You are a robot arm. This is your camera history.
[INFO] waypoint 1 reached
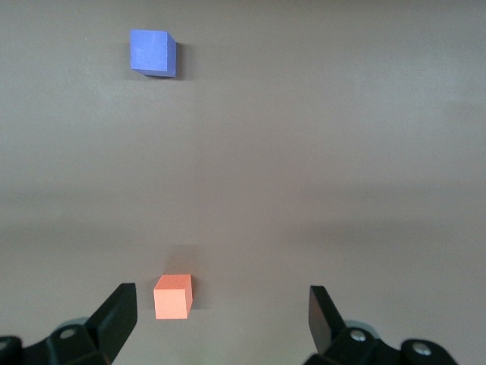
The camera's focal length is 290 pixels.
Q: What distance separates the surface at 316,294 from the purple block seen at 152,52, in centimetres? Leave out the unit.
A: 45.9
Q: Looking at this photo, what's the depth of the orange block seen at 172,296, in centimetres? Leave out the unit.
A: 55.3
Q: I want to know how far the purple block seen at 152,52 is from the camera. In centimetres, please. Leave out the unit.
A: 46.8
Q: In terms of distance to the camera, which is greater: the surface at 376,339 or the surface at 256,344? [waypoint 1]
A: surface at 256,344
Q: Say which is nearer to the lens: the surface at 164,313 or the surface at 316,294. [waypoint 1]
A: surface at 316,294
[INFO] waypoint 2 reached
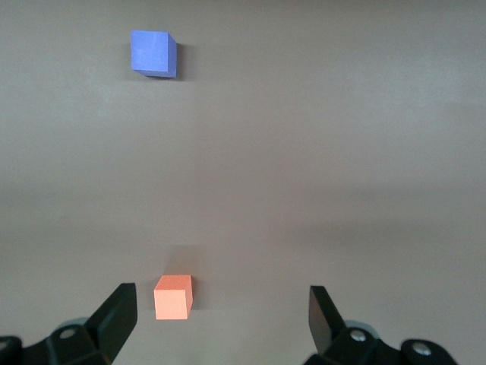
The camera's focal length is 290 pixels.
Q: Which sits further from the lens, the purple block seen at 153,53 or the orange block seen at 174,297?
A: orange block
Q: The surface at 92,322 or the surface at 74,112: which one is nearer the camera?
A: surface at 92,322
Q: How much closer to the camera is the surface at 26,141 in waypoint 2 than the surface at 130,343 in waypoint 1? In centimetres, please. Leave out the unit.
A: 8.5
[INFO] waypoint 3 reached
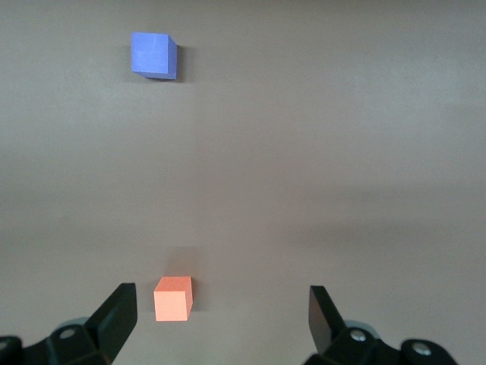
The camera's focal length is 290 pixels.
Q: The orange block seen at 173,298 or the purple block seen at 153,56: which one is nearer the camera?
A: purple block
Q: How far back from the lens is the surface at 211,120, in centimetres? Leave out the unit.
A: 54.7
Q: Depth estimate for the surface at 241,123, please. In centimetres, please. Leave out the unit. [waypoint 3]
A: 54.8
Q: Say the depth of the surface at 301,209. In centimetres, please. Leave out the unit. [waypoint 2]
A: 57.9
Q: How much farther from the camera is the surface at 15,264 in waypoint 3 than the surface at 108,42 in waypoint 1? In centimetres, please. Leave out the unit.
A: 7.8
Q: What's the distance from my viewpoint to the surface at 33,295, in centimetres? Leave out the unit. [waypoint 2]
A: 61.1
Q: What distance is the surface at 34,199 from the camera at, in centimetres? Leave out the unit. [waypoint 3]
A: 57.3
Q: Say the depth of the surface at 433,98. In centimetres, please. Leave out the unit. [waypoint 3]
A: 54.1
